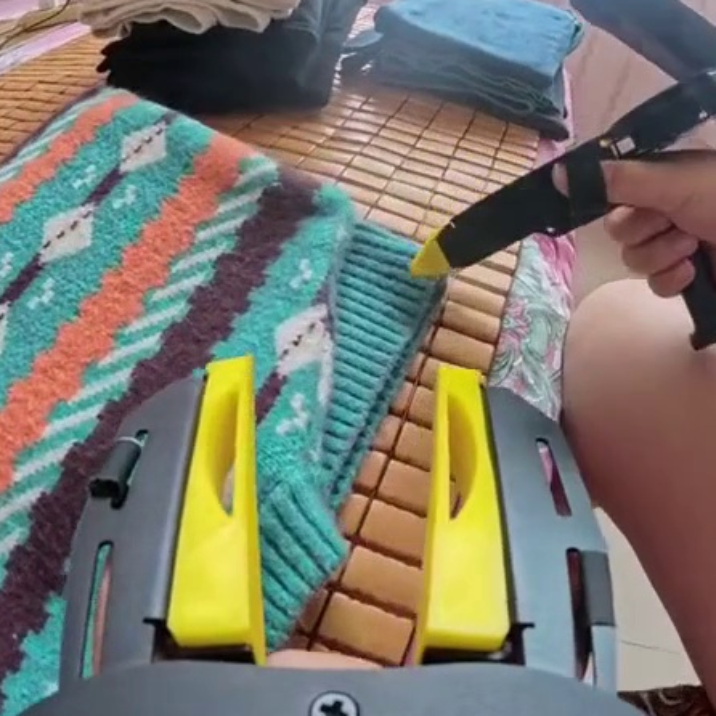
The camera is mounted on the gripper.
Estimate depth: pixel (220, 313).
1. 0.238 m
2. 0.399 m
1
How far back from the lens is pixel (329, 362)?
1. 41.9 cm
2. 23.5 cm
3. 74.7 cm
2
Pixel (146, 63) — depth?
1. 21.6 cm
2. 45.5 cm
2
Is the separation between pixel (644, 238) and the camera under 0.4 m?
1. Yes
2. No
1
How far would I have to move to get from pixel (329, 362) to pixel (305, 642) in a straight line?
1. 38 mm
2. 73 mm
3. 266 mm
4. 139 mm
4
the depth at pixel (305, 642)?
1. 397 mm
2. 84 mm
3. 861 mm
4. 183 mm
4
